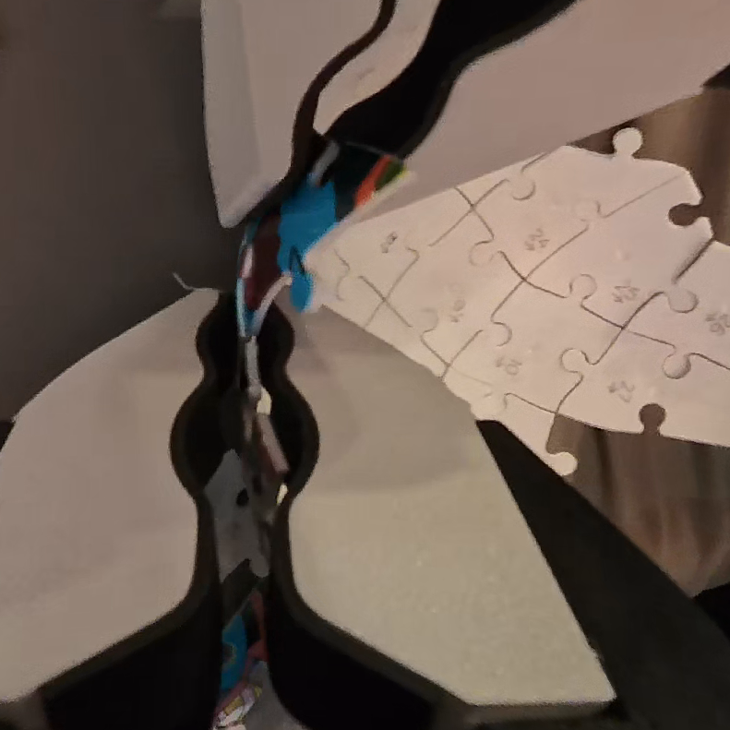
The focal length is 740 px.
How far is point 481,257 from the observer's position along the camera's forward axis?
177mm

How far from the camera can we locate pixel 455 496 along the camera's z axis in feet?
0.283

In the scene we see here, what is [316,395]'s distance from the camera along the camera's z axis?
9.9cm

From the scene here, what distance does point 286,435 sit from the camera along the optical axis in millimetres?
104
